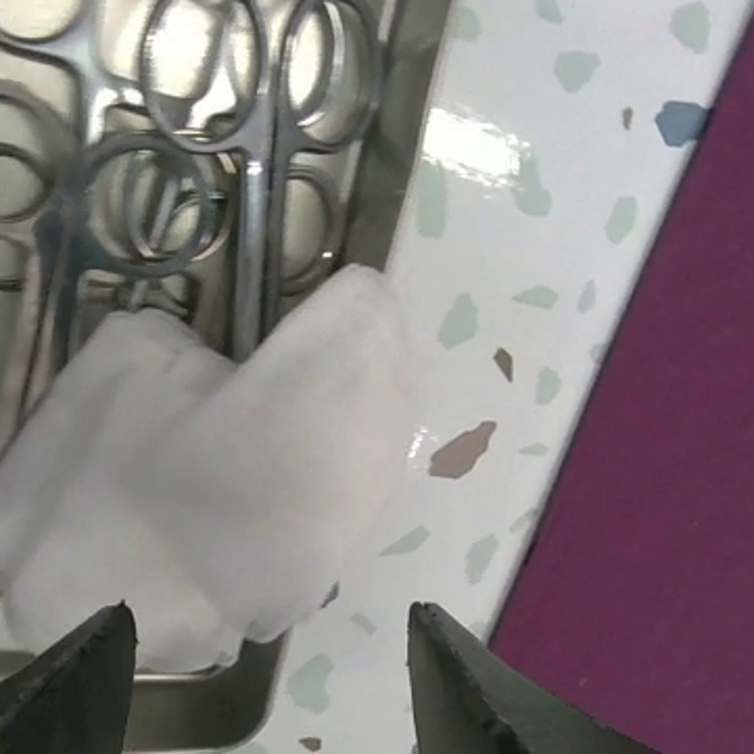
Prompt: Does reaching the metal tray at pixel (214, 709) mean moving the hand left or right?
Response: left

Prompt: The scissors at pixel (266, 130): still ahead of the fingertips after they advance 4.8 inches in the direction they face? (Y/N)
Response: N

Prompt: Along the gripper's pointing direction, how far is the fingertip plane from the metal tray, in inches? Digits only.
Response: 0.7

